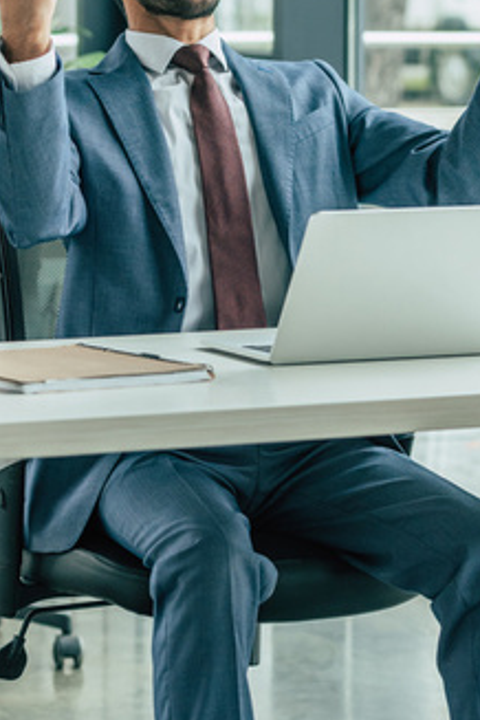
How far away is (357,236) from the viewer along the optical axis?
6.82 feet

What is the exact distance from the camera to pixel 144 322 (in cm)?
256

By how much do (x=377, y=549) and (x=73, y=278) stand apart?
504mm

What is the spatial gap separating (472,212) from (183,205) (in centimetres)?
60

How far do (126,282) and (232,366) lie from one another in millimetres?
385

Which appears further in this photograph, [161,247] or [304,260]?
[161,247]

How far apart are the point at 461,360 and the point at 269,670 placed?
164 cm

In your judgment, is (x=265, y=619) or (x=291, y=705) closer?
(x=265, y=619)

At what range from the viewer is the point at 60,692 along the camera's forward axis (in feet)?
11.9

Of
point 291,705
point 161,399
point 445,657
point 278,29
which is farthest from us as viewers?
point 278,29

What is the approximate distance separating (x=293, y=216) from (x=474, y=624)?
0.59 meters

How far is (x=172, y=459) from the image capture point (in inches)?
95.4

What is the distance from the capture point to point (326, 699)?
11.8 ft

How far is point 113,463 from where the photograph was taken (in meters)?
2.42

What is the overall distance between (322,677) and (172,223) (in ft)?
4.61

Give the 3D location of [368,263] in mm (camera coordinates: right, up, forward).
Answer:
(128, 96, 2108)

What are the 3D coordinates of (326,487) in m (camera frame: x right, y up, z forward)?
(0.10, -0.15, 2.48)

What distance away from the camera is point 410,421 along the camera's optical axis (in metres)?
2.00

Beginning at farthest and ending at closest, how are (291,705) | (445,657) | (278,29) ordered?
(278,29) > (291,705) > (445,657)

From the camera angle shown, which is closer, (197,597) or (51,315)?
(197,597)

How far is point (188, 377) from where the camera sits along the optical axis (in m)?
2.09

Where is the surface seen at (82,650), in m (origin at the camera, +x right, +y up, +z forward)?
(-0.28, -0.52, 3.84)

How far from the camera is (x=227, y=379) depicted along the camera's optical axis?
2104 millimetres
